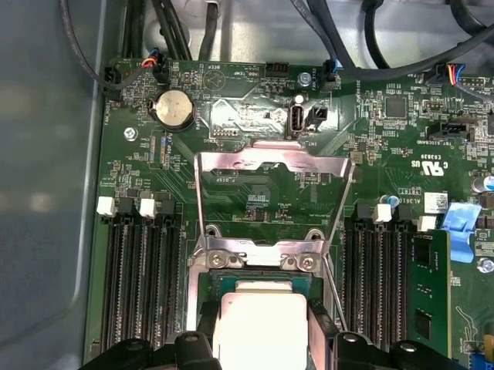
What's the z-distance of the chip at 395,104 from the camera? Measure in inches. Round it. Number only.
7
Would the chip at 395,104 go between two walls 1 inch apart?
Yes.
